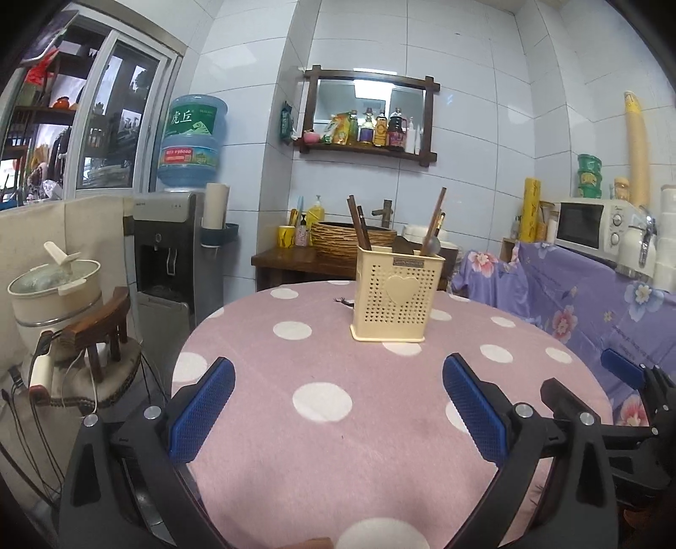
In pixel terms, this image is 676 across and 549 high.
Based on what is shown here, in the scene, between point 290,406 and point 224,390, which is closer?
point 224,390

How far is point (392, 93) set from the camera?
3.788ft

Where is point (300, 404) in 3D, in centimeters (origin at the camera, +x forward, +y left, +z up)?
(26.6, 4.3, -13.6)

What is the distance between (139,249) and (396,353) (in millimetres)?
1010

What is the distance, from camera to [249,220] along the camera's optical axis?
1.026 m

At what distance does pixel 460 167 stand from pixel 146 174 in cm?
158.5

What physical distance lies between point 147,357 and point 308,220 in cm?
106.8

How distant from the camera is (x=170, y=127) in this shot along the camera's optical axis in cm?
70.2

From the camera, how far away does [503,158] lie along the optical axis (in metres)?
1.175

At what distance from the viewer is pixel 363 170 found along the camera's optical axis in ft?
4.252

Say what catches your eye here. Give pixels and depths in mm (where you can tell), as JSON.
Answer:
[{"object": "pink dotted table", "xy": [271, 380], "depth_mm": 301}, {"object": "water dispenser", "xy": [173, 249]}, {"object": "woven basin", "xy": [351, 241]}, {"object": "stool", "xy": [108, 317]}, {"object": "cream perforated utensil holder", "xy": [397, 296], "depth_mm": 411}]

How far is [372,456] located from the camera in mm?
202

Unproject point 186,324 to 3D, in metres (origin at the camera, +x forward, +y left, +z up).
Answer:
(0.863, 0.586, -0.158)

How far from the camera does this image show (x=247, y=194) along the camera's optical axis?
3.268ft

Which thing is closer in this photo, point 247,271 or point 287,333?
point 287,333

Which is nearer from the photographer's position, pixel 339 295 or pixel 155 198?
pixel 339 295

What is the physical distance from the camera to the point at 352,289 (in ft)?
2.360

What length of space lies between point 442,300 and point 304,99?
4.276 ft
